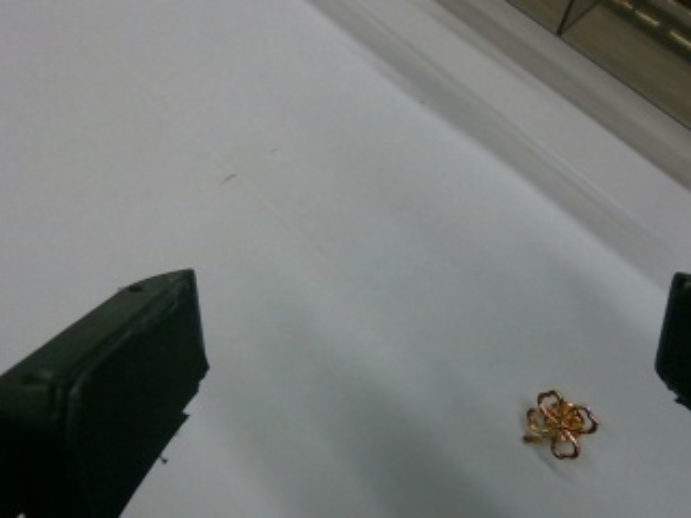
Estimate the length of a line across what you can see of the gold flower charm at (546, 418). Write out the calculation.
Real size ≈ 1.6 cm
Opposite edges: (527, 409), (579, 436)
Size in the image = √((579 − 527)² + (436 − 409)²) = 59 px
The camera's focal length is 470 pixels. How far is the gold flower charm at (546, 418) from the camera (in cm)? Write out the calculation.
Distance from the camera = focal length × real size / size in the image = 470 × 1.6 / 59 = 12.7 cm
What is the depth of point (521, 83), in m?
0.19
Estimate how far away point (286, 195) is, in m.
0.17
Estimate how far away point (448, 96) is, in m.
0.18
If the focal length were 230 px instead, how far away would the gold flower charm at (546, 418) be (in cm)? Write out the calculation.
Distance from the camera = focal length × real size / size in the image = 230 × 1.6 / 59 = 6.2 cm
